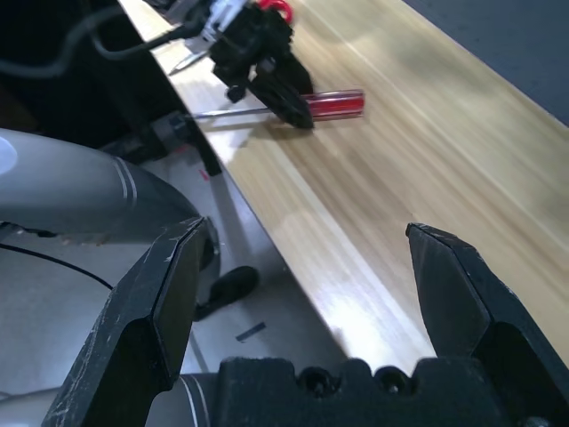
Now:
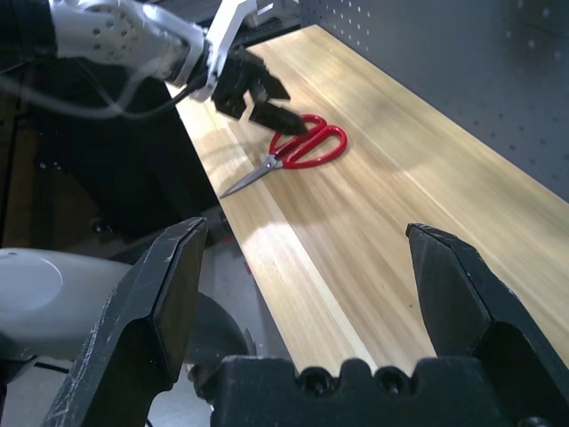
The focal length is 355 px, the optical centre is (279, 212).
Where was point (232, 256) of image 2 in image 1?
[187, 164]
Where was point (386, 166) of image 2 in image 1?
[328, 39]
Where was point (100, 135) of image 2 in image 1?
[22, 32]
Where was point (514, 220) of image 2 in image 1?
[439, 81]
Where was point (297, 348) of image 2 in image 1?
[252, 199]
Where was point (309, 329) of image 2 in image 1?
[262, 183]
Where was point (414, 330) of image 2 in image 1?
[352, 176]
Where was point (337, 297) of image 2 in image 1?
[285, 155]
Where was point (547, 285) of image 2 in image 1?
[461, 132]
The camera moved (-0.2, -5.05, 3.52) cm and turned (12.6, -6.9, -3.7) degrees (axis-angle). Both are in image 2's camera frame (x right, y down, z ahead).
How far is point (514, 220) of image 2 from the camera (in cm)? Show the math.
In image 1: (439, 81)
Lens distortion: small
Corrected for the turn = (439, 81) rotated by (-12.6, 6.9, 3.7) degrees = (489, 171)
Shift in y = 171 - 220 = -49 px
Pixels from centre = 171 - 212 = -41 px
Depth = (focal length * move down - pixels from centre * move ahead) / shift = (355 * (-5.05) - (-41) * 3.52) / (-49) = (-1792.75 - (-144.32)) / (-49) = -1648.43 / (-49) = 33.6 cm
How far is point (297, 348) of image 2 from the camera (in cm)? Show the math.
In image 1: (252, 199)
Lens distortion: small
Corrected for the turn = (252, 199) rotated by (-12.6, 6.9, 3.7) degrees = (293, 277)
Shift in y = 277 - 348 = -71 px
Pixels from centre = 277 - 212 = 65 px
Depth = (focal length * move down - pixels from centre * move ahead) / shift = (355 * (-5.05) - 65 * 3.52) / (-71) = (-1792.75 - 228.8) / (-71) = -2021.55 / (-71) = 28.5 cm
